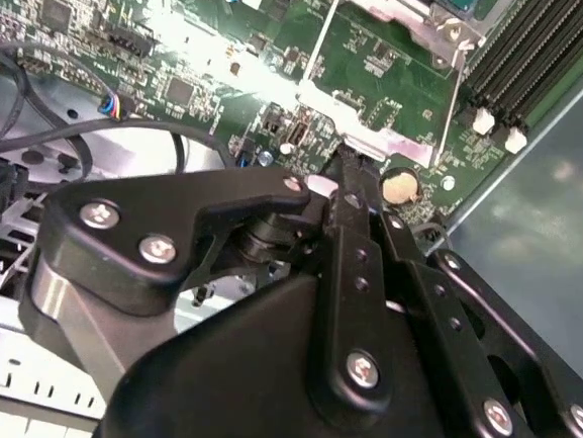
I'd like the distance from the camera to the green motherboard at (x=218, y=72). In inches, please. 7.4
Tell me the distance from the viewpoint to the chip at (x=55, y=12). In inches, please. 6.7
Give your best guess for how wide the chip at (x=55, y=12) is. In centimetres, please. 1.2
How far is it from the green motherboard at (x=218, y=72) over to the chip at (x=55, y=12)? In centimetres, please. 7.2
